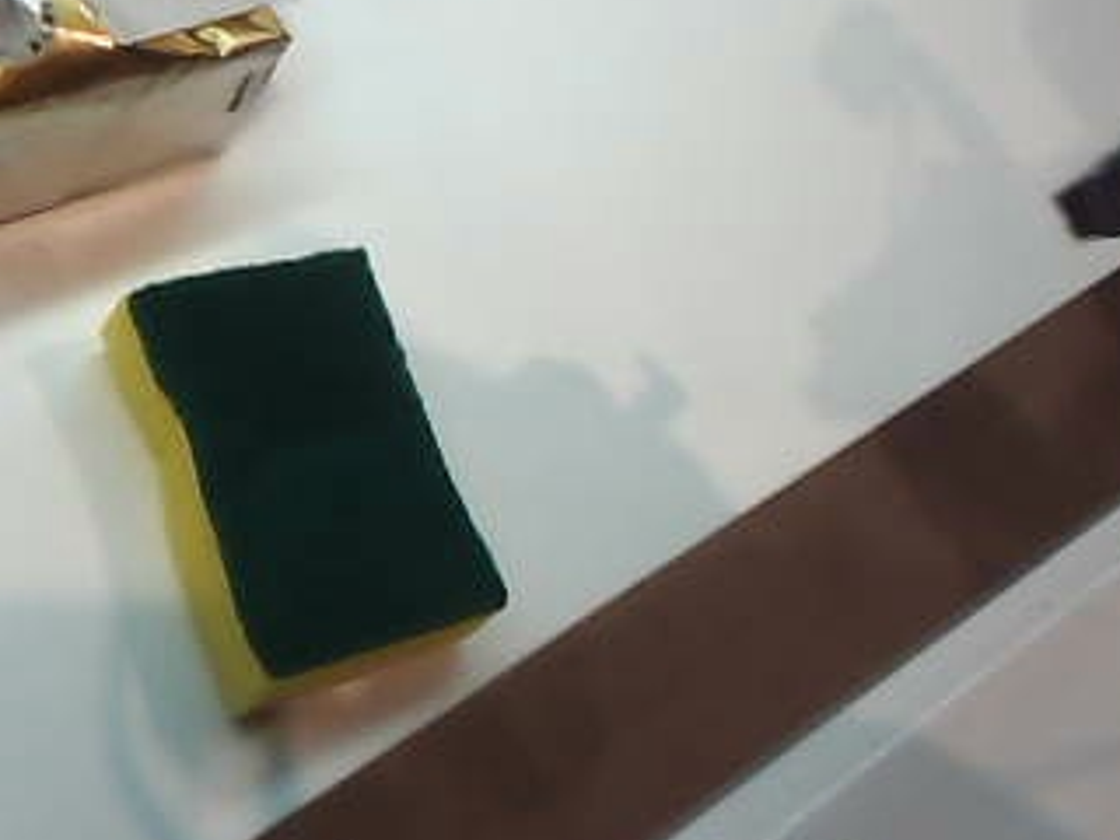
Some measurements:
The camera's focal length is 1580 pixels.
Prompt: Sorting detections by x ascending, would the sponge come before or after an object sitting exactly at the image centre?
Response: before

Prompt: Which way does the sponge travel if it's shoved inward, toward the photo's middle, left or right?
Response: right

